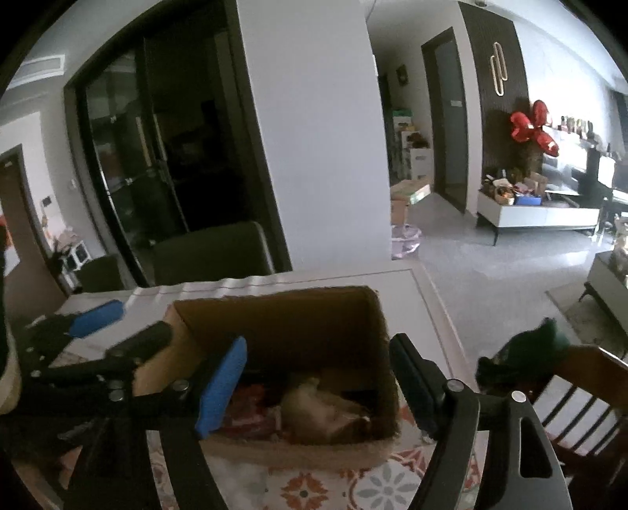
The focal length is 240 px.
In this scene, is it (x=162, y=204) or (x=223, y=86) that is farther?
(x=162, y=204)

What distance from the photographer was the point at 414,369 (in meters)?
0.088

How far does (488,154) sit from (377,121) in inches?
56.91

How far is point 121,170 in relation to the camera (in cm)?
119.5

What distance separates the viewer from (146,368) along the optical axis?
0.604 ft

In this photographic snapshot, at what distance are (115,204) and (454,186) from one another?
3457 millimetres

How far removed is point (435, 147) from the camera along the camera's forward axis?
102.78 inches

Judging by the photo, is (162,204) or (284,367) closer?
(284,367)

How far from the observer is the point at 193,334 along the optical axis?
0.911 ft

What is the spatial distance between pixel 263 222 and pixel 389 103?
341.2cm

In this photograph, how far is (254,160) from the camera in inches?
47.53

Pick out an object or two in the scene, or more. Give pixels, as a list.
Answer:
- floral mat (338, 487)
- tan bag (326, 408)
- wooden chair (581, 392)

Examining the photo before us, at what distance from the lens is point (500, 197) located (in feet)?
4.841

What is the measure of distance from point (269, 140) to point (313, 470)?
1.226m

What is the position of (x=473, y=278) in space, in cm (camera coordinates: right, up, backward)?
(110.4, -5.6, -146.1)

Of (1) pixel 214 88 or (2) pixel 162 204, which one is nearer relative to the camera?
(1) pixel 214 88

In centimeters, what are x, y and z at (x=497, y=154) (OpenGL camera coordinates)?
(165.4, 106.4, -157.7)

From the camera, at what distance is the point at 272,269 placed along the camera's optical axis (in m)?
0.592
